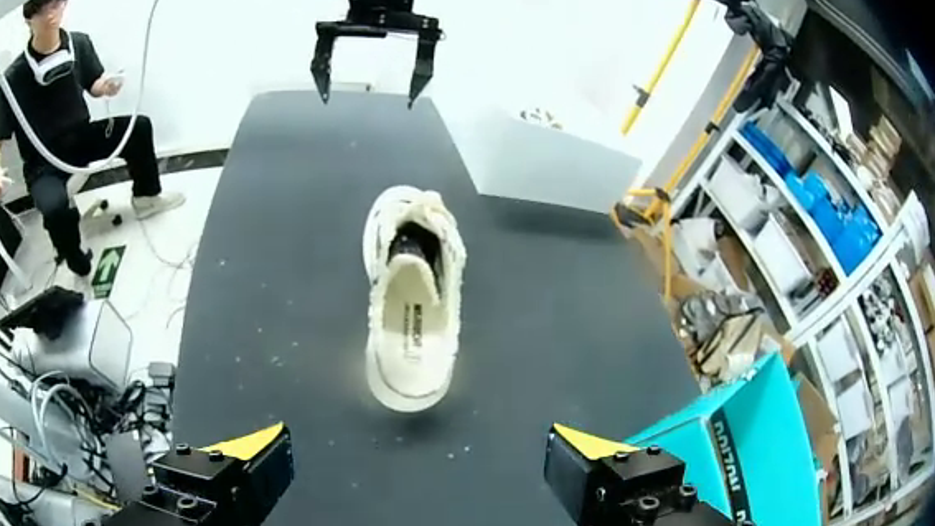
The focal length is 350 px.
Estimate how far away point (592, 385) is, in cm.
36.8
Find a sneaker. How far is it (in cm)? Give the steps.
Location: (414, 256)
Edges: (370, 299), (460, 299)
Apparent span = 460 - 370 = 90 px
Actual span ≈ 7.9 cm
Depth = focal length × actual span / apparent span = 350 × 7.9 / 90 = 30.7 cm
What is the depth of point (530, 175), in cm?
49.3
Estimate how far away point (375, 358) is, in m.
0.296
